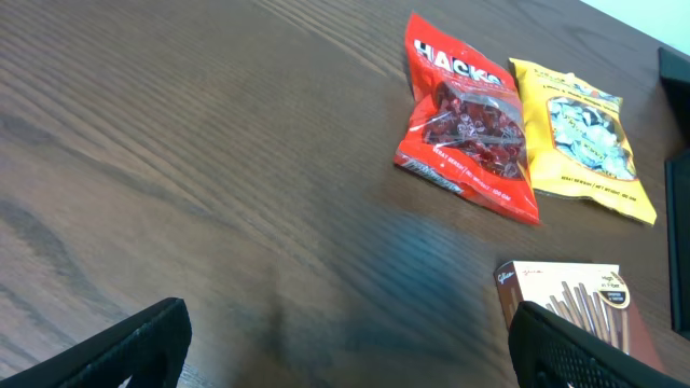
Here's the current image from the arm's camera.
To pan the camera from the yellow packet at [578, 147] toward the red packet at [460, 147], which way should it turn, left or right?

left

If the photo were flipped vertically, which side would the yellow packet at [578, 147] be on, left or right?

right

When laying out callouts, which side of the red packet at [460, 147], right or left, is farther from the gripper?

right

